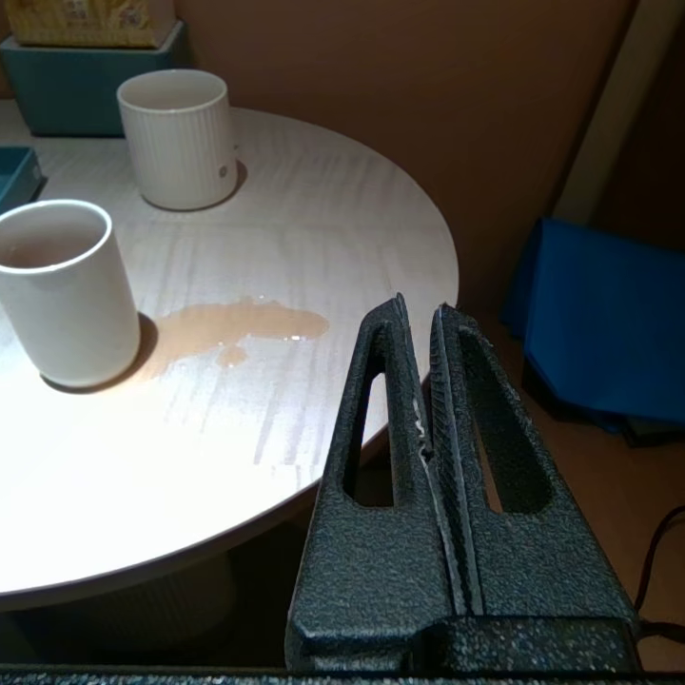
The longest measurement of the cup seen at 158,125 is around 12.9 cm.
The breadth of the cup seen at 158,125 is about 8.6 cm.
